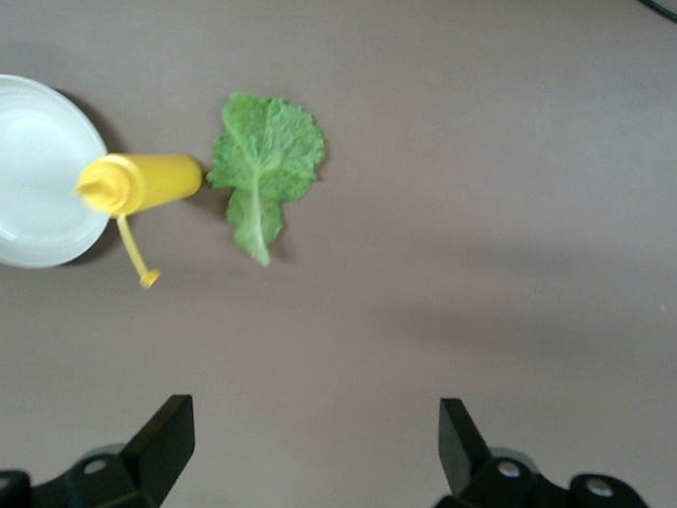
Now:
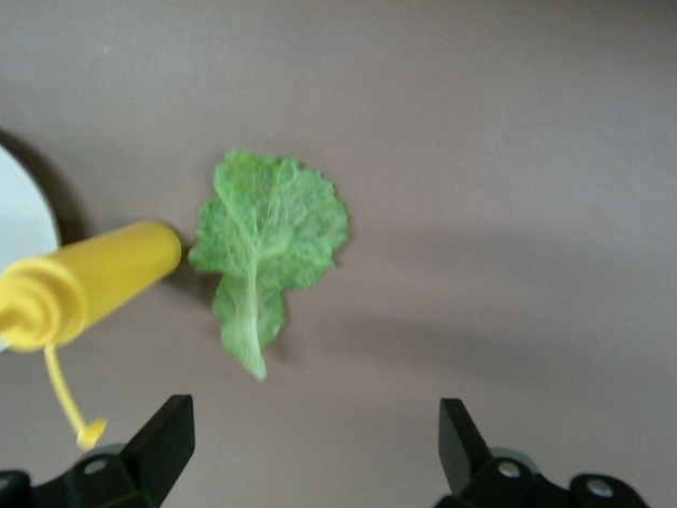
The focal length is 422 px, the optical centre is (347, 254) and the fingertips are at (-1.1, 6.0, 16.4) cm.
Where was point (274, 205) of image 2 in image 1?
[268, 133]
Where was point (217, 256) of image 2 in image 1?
[228, 176]
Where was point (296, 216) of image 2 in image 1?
[285, 141]
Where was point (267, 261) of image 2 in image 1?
[266, 177]
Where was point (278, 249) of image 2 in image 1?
[273, 165]
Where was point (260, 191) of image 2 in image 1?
[258, 125]
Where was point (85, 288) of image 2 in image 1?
[143, 177]
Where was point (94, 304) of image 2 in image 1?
[147, 191]
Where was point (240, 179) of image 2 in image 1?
[241, 114]
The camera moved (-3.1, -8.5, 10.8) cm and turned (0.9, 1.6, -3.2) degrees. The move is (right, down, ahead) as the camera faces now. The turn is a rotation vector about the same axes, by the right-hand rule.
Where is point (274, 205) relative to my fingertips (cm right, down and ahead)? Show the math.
In image 1: (268, 133)
Lens distortion: small
Without the rotation = (268, 133) rotated by (-0.9, -1.6, 3.2) degrees = (263, 135)
Shift in y = 135 - 205 = -70 px
Pixels from centre = 135 - 254 = -119 px
Depth = (focal length · move down - pixels from centre · move ahead) / shift = (422 · (-8.5) - (-119) · 10.8) / (-70) = (-3587 - (-1285.2)) / (-70) = -2301.8 / (-70) = 32.9 cm
Right of the camera = (x - centre x) · depth / focal length = (274 - 347) · 32.9 / 422 = -5.7 cm
Down from the camera = (y - centre y) · depth / focal length = (205 - 254) · 32.9 / 422 = -3.8 cm
Offset = (right, down, depth) - fingertips = (-5.7, -3.8, 32.9) - (-1.1, 6.0, 16.4) = (-4.6, -9.8, 16.5) cm
Between the fingers? no
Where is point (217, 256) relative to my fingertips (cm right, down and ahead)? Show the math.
In image 1: (228, 176)
Lens distortion: small
Without the rotation = (228, 176) rotated by (-0.9, -1.6, 3.2) degrees = (220, 175)
Shift in y = 175 - 256 = -81 px
Pixels from centre = 175 - 254 = -79 px
Depth = (focal length · move down - pixels from centre · move ahead) / shift = (422 · (-8.5) - (-79) · 10.8) / (-81) = (-3587 - (-853.2)) / (-81) = -2733.8 / (-81) = 33.8 cm
Right of the camera = (x - centre x) · depth / focal length = (217 - 347) · 33.8 / 422 = -10.4 cm
Down from the camera = (y - centre y) · depth / focal length = (256 - 254) · 33.8 / 422 = 0.2 cm
Offset = (right, down, depth) - fingertips = (-10.4, 0.2, 33.8) - (-1.1, 6.0, 16.4) = (-9.3, -5.8, 17.4) cm
Between the fingers? no
